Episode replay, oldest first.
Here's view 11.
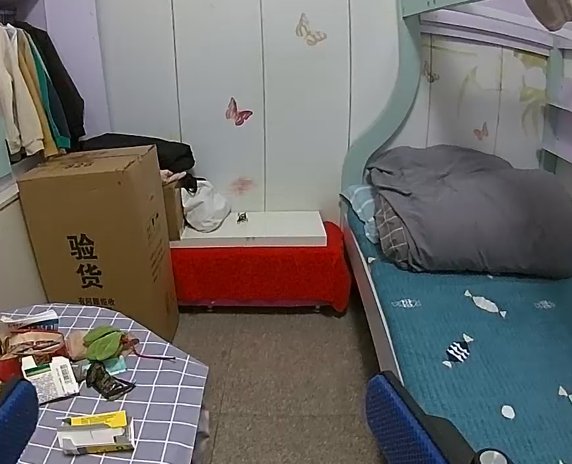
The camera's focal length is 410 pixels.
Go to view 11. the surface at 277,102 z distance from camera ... 1.83 m
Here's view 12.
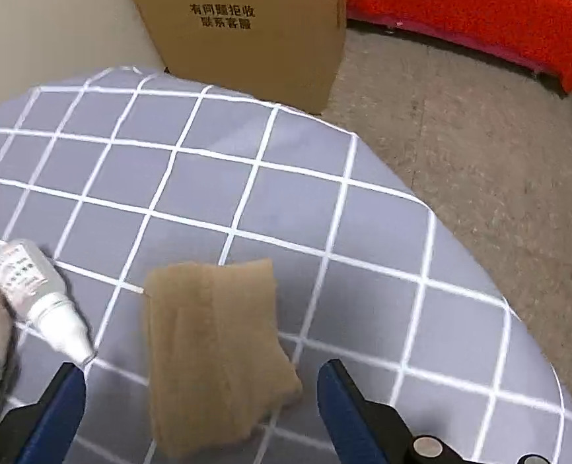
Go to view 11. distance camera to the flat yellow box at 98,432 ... 0.41 m
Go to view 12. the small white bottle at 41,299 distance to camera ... 0.13 m
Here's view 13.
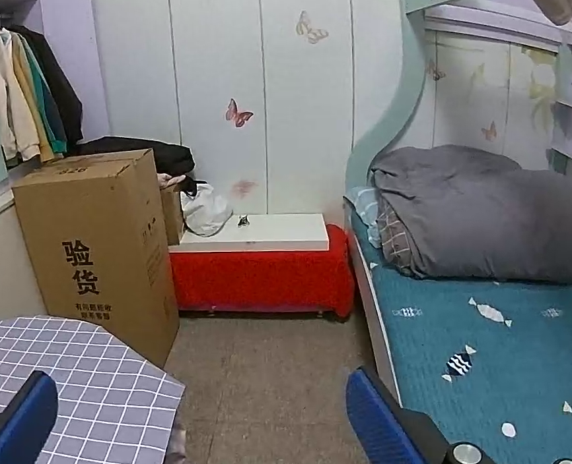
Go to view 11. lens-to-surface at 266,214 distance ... 2.00 m
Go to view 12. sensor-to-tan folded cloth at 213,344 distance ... 0.13 m
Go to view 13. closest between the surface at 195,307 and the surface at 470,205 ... the surface at 470,205
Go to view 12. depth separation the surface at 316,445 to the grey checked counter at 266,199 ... 0.04 m
